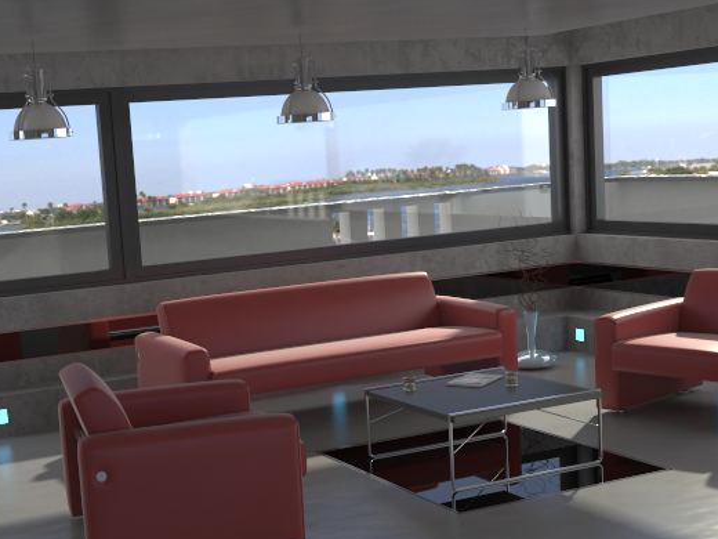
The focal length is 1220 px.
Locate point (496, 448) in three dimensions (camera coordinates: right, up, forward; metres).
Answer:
(0.84, -1.11, 7.64)

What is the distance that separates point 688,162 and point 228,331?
4117 mm

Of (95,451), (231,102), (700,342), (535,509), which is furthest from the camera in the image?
(231,102)

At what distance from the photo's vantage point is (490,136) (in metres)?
11.0

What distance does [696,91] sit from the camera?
33.3 ft

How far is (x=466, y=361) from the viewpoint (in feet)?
28.9

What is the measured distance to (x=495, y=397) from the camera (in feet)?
23.4

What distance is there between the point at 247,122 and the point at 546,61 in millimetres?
2847

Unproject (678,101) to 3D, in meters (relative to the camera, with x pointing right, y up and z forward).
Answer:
(2.58, 1.35, 10.34)

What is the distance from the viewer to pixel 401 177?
34.7 feet

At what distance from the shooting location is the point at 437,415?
681cm

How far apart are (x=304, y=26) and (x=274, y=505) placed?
3.19 m

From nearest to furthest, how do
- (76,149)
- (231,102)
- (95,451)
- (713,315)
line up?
(95,451) < (713,315) < (76,149) < (231,102)

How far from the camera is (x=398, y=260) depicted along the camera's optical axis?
10440 millimetres

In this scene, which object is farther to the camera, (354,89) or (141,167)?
(354,89)

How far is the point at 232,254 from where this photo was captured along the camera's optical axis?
32.4ft

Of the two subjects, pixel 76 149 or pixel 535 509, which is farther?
pixel 76 149

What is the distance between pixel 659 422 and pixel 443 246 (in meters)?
3.12

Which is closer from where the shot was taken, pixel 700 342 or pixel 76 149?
pixel 700 342

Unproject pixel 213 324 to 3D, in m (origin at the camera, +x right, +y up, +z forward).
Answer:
(-1.05, -0.39, 8.74)

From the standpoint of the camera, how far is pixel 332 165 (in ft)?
33.6

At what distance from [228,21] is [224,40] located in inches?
47.2

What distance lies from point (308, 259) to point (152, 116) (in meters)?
1.74
